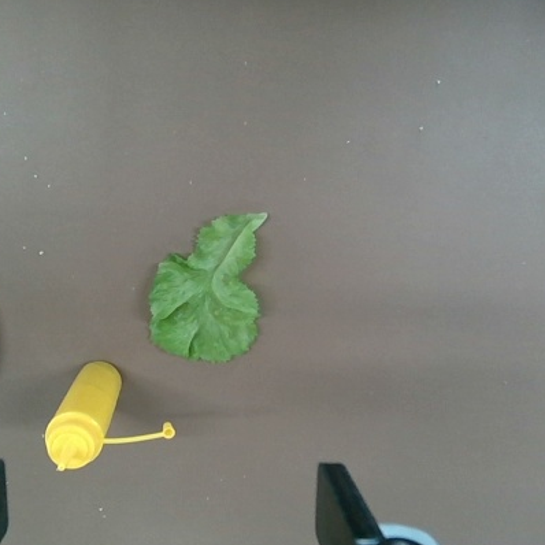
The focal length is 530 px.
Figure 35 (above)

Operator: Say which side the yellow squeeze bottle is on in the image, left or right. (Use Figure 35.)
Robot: left
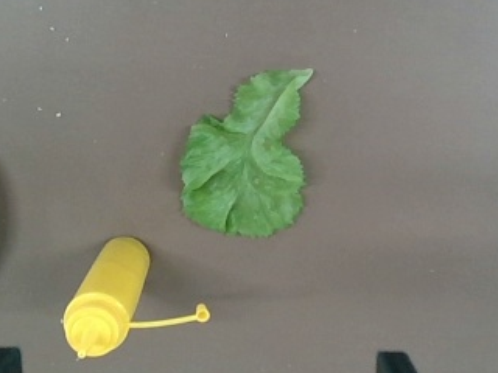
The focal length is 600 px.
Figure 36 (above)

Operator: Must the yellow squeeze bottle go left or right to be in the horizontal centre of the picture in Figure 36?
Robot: right
